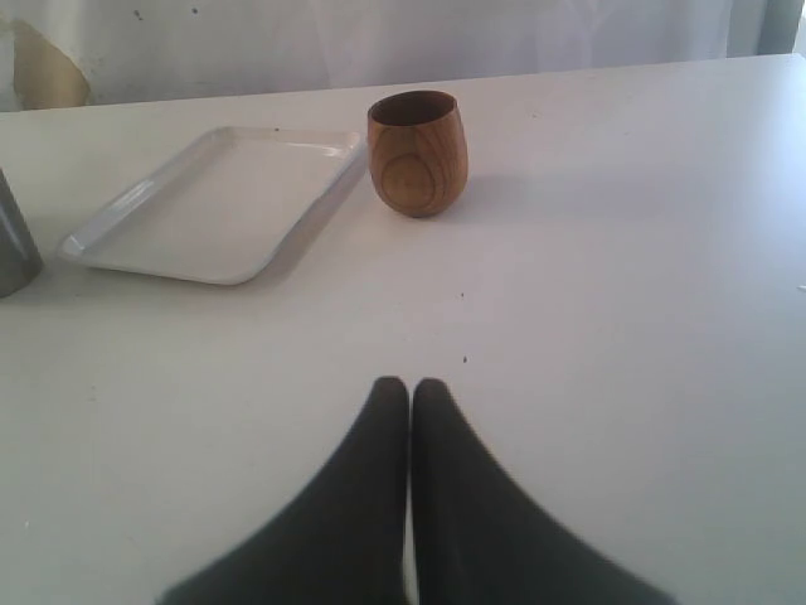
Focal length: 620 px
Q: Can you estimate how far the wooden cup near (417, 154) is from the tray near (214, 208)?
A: 200 mm.
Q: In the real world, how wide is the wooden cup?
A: 74 mm.
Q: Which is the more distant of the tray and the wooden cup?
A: The tray.
